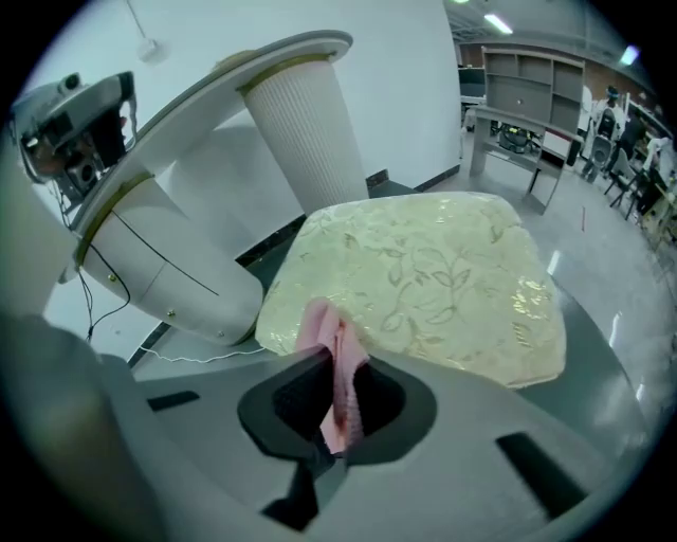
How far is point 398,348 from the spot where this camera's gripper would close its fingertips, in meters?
0.057

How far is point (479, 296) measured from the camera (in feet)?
0.361

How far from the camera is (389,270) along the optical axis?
0.509ft

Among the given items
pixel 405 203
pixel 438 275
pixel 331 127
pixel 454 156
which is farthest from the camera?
pixel 454 156

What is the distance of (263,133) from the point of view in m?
0.371

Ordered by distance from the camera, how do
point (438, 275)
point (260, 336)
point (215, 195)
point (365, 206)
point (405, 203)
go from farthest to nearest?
point (215, 195) → point (365, 206) → point (405, 203) → point (260, 336) → point (438, 275)

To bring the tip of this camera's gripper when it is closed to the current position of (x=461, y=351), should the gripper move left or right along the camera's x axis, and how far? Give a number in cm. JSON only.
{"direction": "right", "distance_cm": 10.0}

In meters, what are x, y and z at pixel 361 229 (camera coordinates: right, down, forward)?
(0.027, -0.049, 0.204)

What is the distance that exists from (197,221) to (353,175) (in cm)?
86.0

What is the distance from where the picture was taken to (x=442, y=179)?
135.9 centimetres

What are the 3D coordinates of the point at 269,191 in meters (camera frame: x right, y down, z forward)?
(-0.398, -0.421, 0.799)

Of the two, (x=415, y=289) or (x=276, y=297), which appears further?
(x=276, y=297)

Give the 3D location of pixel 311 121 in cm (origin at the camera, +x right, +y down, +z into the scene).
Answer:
(-7.6, -38.3, 33.0)

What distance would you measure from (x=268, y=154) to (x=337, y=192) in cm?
51.3

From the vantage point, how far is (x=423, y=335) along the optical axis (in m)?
0.113

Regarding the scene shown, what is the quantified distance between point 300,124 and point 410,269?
0.452m

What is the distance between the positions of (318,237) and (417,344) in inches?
7.01

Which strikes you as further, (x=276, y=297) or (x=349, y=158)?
(x=349, y=158)

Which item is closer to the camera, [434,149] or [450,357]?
[450,357]

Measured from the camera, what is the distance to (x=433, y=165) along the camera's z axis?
1.194m

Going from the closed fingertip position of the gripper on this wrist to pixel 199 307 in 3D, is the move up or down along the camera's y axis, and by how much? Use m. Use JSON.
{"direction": "down", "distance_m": 0.095}

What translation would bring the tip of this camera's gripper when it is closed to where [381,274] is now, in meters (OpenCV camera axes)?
(0.048, -0.045, 0.049)

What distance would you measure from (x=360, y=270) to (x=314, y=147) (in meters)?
0.415

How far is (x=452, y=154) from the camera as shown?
119.2 centimetres

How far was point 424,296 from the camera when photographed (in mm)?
129

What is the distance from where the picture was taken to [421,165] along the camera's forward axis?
3.739 ft

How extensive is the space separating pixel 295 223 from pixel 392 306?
38.84 inches
